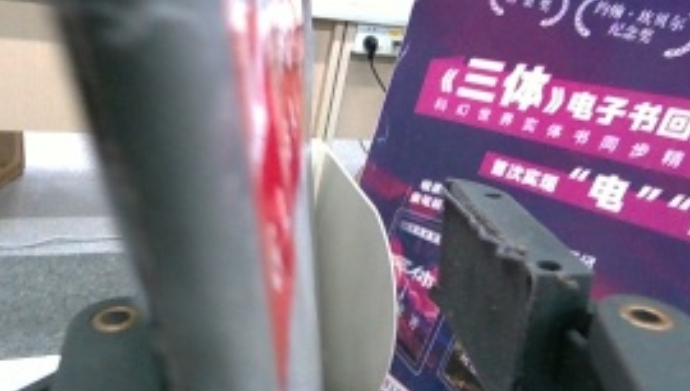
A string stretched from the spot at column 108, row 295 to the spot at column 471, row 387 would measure 129 cm.
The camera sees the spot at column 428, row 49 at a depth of 23 cm.
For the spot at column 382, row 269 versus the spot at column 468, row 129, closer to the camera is the spot at column 382, row 269.
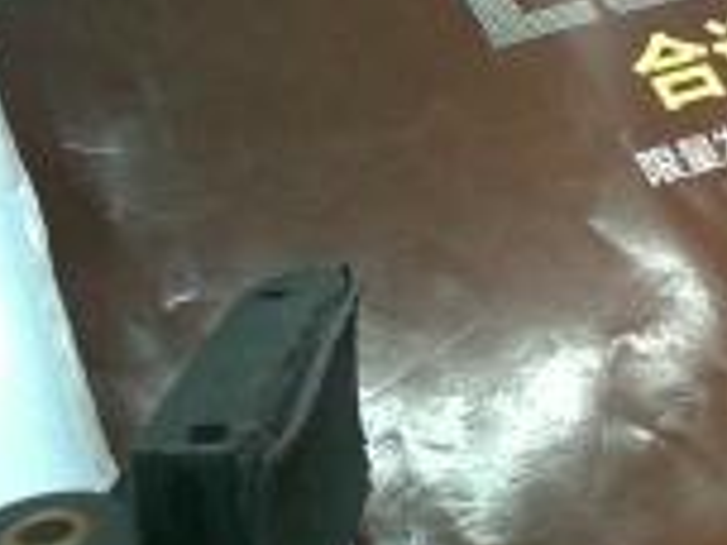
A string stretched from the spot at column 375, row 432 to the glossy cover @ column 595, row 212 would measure 4 cm.
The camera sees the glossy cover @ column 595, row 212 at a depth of 14 cm.
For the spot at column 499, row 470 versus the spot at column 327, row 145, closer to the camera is the spot at column 499, row 470.
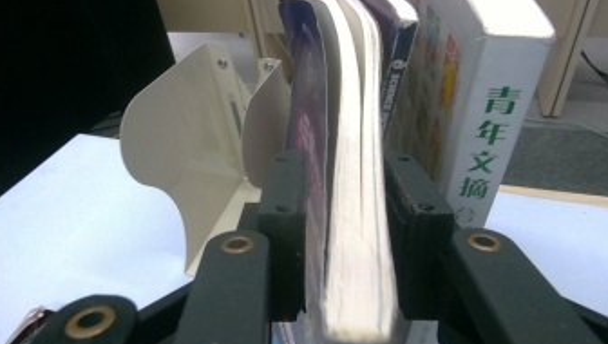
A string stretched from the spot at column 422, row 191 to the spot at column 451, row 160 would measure 6 cm.
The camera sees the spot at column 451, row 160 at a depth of 13 cm.
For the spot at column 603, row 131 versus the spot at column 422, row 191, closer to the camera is the spot at column 422, row 191.
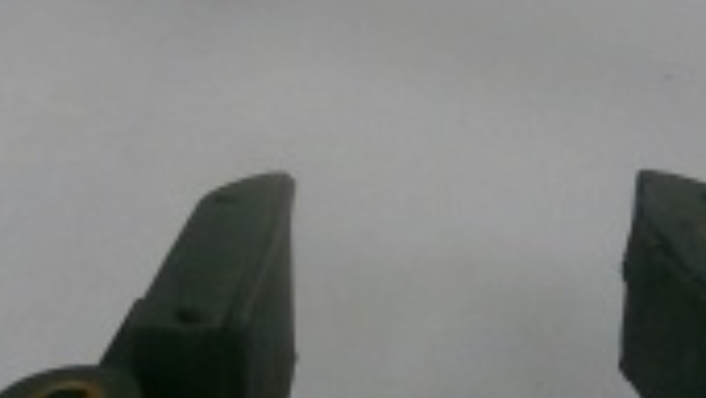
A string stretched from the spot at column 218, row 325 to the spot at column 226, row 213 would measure 2 cm.
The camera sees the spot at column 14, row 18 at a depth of 23 cm.
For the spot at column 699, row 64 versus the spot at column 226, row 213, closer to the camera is the spot at column 226, row 213.
